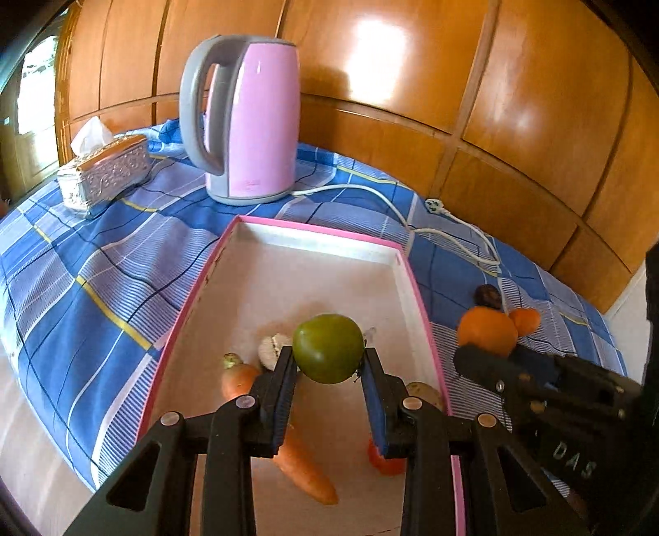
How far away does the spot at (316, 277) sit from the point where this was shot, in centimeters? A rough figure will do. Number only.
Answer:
25
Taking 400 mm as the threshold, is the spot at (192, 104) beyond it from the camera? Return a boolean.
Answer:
false
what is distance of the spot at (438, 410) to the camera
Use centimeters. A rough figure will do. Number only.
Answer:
7
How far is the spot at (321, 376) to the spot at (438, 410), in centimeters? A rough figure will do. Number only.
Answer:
5
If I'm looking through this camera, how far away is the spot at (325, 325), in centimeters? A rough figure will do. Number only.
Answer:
11
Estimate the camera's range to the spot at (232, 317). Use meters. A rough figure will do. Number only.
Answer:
0.19
